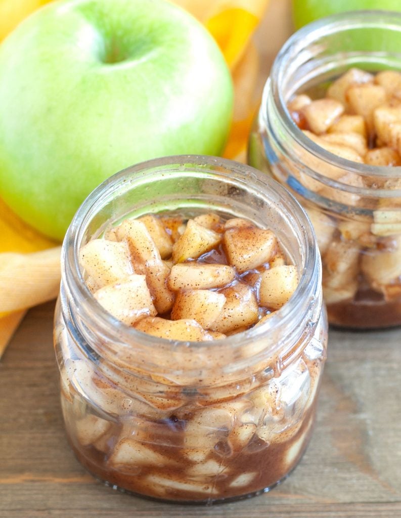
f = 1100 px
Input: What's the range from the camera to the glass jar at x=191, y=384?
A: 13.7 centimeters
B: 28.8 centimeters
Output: B
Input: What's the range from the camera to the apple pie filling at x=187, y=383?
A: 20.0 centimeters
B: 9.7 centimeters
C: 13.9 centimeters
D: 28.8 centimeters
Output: D
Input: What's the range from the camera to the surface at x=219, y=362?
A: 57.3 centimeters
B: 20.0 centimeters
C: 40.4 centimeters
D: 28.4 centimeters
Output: D
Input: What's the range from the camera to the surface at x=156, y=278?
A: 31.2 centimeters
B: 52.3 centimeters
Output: A
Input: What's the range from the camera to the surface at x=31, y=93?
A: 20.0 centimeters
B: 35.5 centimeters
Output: B
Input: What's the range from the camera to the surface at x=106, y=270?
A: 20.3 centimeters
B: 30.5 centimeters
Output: B
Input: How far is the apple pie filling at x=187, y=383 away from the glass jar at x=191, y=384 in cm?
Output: 0.1 centimeters
